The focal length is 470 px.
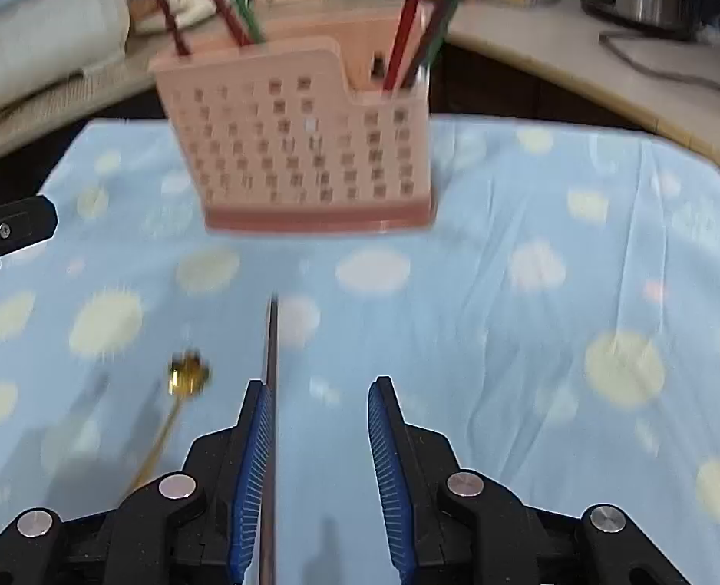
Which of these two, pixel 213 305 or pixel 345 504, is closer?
pixel 345 504

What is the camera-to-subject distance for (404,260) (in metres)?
0.322

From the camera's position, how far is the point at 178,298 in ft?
1.047

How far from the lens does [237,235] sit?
36.2 cm

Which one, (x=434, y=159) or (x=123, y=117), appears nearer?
(x=434, y=159)

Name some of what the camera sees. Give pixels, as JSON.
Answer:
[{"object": "single chopstick", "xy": [270, 500]}]

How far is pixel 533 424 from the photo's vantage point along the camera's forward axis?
0.746 feet

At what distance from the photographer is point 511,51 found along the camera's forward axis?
21.56 inches

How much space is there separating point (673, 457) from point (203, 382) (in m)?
0.267

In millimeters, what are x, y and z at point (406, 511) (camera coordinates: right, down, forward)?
(9, 38, 77)

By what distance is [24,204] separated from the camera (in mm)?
149

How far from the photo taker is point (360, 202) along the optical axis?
33.4 cm

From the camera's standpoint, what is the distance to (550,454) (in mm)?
214

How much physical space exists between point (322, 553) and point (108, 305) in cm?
23.9

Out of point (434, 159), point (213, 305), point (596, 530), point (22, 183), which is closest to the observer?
point (596, 530)

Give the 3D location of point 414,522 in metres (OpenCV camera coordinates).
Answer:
(0.010, 0.039, 0.075)

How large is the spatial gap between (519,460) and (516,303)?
10.4 centimetres

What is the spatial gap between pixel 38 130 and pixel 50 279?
0.936 ft
